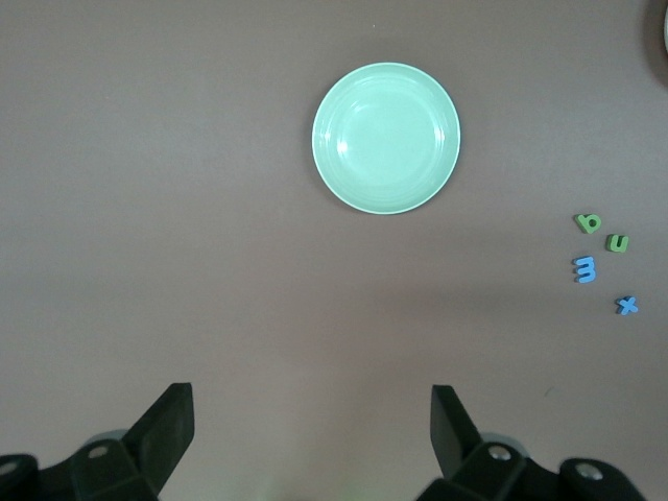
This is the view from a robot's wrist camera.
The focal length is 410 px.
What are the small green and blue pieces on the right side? toy letters
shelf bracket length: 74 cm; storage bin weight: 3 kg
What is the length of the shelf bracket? 74 cm
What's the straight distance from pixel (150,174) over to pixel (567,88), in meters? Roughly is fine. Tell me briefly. About 0.60 meters.
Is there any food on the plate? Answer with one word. No
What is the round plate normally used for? serving food
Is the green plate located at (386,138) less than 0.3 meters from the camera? no
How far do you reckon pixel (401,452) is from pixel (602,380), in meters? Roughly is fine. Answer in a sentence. I get 0.34 meters.
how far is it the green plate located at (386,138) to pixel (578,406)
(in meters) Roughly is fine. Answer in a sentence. It's about 0.51 meters.
